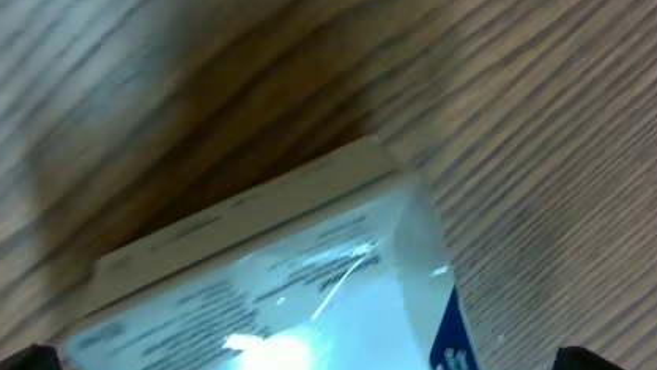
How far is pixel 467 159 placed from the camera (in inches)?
5.83

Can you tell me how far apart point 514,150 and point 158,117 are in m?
0.099

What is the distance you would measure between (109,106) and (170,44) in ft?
0.070

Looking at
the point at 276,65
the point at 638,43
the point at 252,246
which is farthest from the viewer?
the point at 638,43

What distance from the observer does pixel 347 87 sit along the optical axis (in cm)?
13.4

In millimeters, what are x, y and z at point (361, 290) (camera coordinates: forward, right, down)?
(108, 7, 22)

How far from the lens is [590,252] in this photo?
16.9 cm

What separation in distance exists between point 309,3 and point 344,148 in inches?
1.47

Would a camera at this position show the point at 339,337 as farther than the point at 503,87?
No

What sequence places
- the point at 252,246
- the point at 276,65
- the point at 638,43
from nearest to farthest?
the point at 252,246 < the point at 276,65 < the point at 638,43

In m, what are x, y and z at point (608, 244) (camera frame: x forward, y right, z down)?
(0.169, 0.090, 0.019)

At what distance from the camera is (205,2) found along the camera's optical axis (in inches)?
4.70

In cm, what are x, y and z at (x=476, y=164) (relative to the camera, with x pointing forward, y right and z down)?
(14.9, 4.2, -0.6)

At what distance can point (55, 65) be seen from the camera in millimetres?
116

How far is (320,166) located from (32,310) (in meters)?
0.088

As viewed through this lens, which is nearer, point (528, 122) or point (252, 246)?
point (252, 246)

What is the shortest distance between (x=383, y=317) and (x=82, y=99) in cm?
8.7

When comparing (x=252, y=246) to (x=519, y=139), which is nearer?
(x=252, y=246)

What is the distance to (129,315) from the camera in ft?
0.316

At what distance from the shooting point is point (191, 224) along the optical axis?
0.414ft

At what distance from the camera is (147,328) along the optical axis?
3.85 inches

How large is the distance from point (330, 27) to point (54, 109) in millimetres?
70

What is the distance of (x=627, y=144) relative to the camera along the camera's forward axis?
15.8 centimetres
